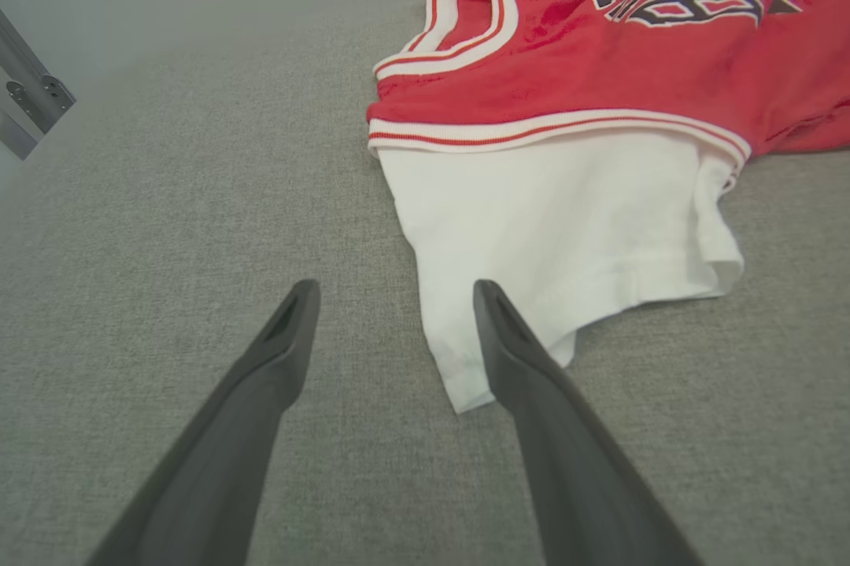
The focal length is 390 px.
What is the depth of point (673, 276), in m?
0.128
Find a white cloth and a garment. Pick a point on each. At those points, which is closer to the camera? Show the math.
White cloth: at (574, 217), depth ≈ 13.8 cm
Garment: at (574, 115), depth ≈ 16.8 cm
Compare the depths: 13.8 < 16.8
Closer to the camera: white cloth
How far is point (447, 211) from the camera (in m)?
0.162
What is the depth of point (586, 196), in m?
0.141
